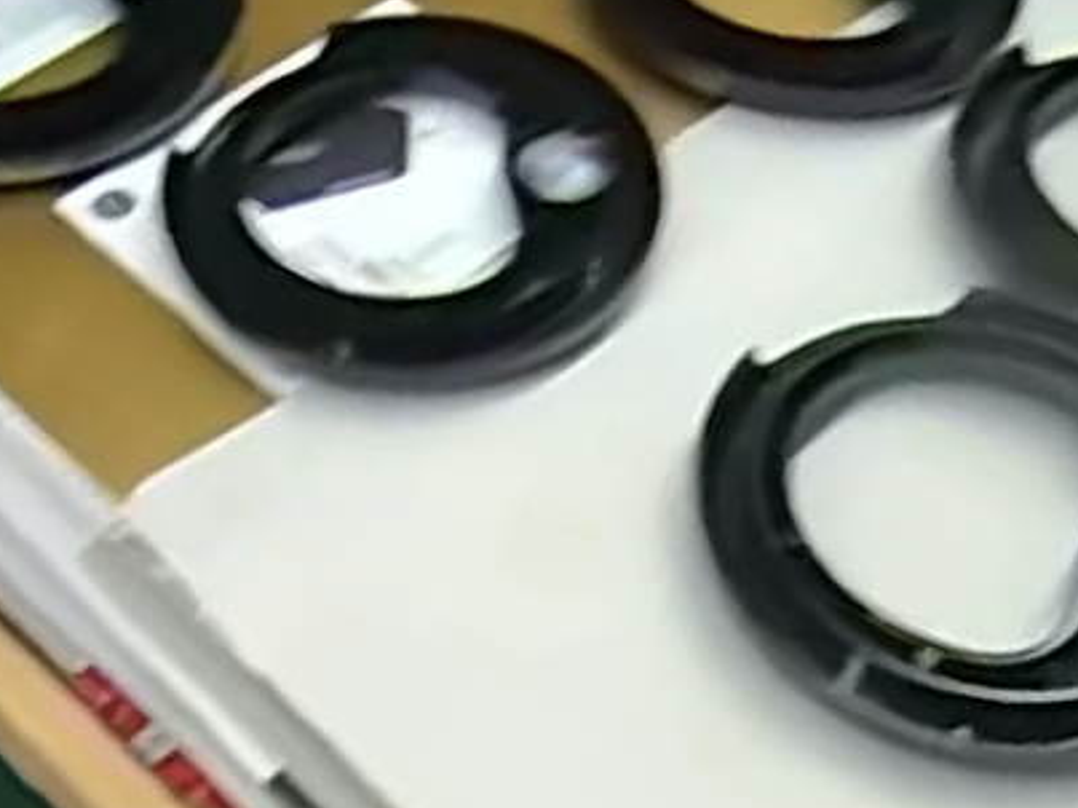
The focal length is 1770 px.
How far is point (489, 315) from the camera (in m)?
0.478
